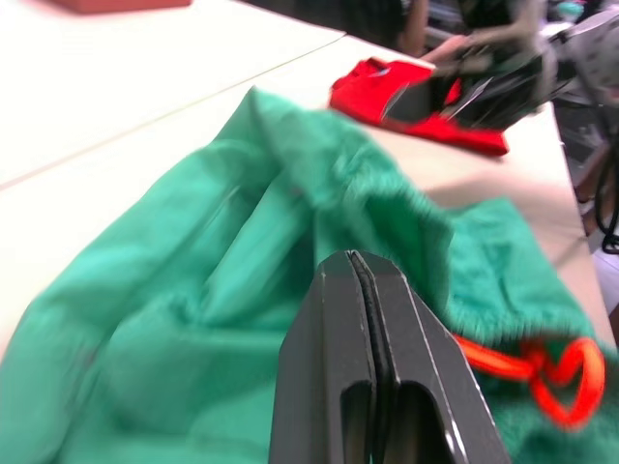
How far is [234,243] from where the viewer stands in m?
0.171

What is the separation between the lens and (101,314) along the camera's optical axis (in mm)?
143

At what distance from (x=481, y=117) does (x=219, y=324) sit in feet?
0.690

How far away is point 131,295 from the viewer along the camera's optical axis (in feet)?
0.495

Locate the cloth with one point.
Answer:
[334, 217]

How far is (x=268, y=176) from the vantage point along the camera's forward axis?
0.683 ft

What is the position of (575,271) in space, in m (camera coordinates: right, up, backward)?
(0.223, -0.034, -0.302)

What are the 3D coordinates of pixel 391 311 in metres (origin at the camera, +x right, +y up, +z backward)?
(0.015, -0.015, -0.067)

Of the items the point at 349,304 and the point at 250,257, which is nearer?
the point at 349,304

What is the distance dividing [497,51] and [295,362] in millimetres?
281

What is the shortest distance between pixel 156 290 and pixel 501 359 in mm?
133

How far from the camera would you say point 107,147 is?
29.3 cm

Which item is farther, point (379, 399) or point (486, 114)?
point (486, 114)

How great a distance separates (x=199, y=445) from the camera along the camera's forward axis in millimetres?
132

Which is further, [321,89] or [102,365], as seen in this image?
[321,89]

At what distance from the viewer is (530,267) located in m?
0.192

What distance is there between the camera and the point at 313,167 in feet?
0.570
